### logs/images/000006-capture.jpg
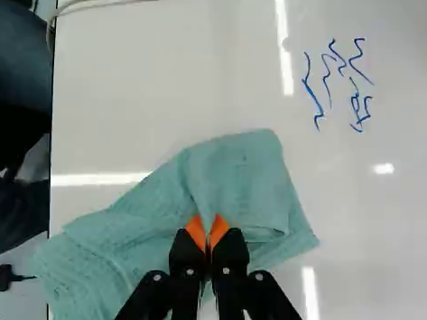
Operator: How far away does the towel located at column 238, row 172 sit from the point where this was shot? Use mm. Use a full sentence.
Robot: The towel located at column 238, row 172 sits 206 millimeters from the camera.
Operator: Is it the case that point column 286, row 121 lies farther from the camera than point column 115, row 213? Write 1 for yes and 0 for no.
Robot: 1
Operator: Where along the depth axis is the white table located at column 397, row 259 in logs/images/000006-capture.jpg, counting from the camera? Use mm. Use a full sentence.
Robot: The white table located at column 397, row 259 in logs/images/000006-capture.jpg has a depth from the camera of 218 millimeters.
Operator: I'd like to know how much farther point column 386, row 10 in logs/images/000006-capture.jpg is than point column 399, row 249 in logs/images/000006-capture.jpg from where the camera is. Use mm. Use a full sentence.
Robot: How much farther point column 386, row 10 in logs/images/000006-capture.jpg is than point column 399, row 249 in logs/images/000006-capture.jpg from the camera: 74 millimeters.
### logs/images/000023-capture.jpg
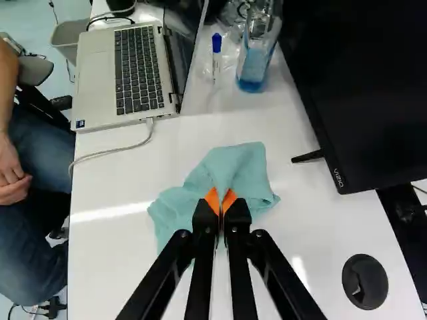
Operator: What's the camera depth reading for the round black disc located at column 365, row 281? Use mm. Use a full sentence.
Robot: The picture puts the round black disc located at column 365, row 281 at a depth of 272 millimeters.
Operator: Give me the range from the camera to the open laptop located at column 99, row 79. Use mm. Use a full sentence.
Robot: The open laptop located at column 99, row 79 is at a depth of 369 millimeters.
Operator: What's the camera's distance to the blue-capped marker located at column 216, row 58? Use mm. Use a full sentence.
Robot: The blue-capped marker located at column 216, row 58 appears at a camera distance of 317 millimeters.
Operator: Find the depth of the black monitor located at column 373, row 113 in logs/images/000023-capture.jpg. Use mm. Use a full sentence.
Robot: The camera sees the black monitor located at column 373, row 113 in logs/images/000023-capture.jpg at a depth of 202 millimeters.
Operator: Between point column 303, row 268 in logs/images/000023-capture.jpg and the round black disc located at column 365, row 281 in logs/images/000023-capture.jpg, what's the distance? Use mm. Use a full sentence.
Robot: Point column 303, row 268 in logs/images/000023-capture.jpg and the round black disc located at column 365, row 281 in logs/images/000023-capture.jpg are 112 millimeters apart.
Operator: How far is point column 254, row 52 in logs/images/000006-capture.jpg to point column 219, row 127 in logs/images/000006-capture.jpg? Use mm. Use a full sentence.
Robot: The straight-line distance between point column 254, row 52 in logs/images/000006-capture.jpg and point column 219, row 127 in logs/images/000006-capture.jpg is 100 millimeters.
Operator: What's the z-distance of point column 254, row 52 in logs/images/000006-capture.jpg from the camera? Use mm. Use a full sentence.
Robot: The camera is separated from point column 254, row 52 in logs/images/000006-capture.jpg by 265 millimeters.
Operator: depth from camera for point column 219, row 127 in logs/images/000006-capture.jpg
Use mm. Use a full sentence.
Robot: From the lens, point column 219, row 127 in logs/images/000006-capture.jpg is about 240 millimeters away.
